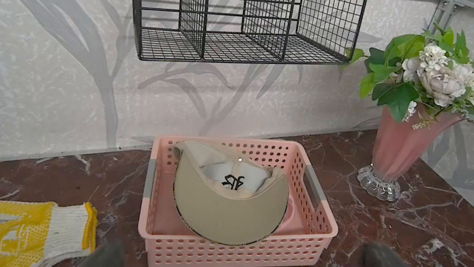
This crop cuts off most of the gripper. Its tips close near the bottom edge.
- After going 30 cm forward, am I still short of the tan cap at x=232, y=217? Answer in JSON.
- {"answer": false}
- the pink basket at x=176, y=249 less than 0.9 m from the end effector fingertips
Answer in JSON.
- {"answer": true}
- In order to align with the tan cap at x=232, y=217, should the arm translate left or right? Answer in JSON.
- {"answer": "left"}
